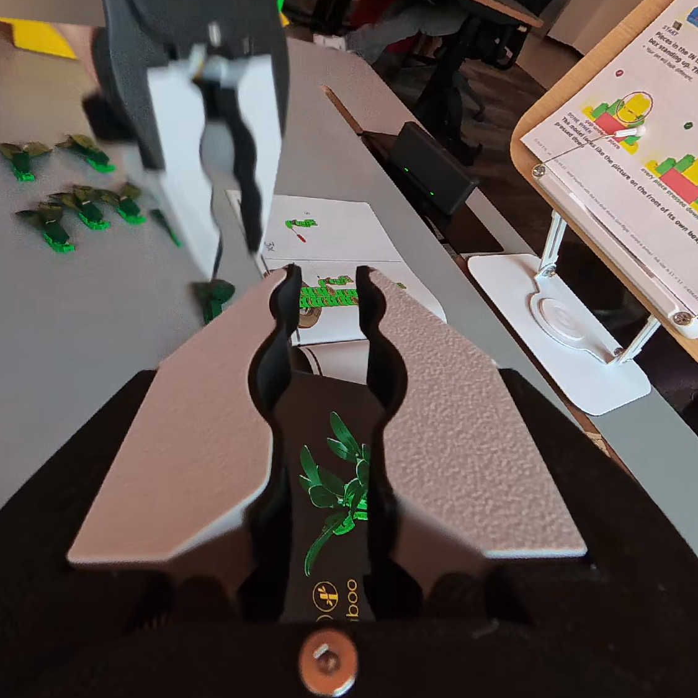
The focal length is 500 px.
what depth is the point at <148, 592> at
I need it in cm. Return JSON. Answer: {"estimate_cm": 6.2}
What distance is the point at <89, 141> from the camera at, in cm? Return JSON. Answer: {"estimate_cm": 42.5}
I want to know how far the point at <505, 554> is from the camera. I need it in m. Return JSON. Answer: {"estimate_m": 0.066}
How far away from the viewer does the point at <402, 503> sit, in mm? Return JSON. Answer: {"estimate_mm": 72}
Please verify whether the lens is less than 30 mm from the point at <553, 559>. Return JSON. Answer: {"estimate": false}
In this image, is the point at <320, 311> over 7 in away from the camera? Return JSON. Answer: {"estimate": true}
